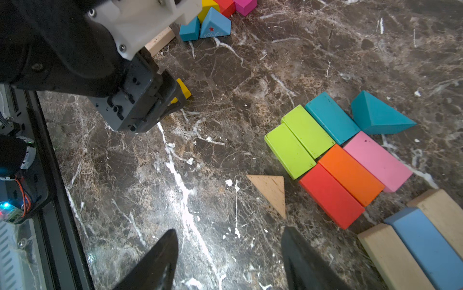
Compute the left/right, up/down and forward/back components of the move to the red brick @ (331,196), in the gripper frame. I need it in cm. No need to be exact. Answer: Move the gripper 11 cm right, 4 cm down and 7 cm forward.
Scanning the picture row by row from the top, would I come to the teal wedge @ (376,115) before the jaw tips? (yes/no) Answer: Yes.
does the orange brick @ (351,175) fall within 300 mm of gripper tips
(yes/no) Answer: yes
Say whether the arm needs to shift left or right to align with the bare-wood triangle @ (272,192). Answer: My answer: right.
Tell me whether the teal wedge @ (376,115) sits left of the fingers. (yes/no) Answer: no
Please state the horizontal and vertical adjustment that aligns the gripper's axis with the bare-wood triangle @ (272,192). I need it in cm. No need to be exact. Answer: You'd move 4 cm right and 3 cm down.
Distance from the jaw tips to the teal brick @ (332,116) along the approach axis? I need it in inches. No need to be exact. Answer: The teal brick @ (332,116) is 5 in ahead.
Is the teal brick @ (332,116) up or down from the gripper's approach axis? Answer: It's up.
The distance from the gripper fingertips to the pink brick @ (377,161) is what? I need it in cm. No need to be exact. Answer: Around 18 cm, I'd say.
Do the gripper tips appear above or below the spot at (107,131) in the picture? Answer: The gripper tips appear below the spot at (107,131) in the picture.
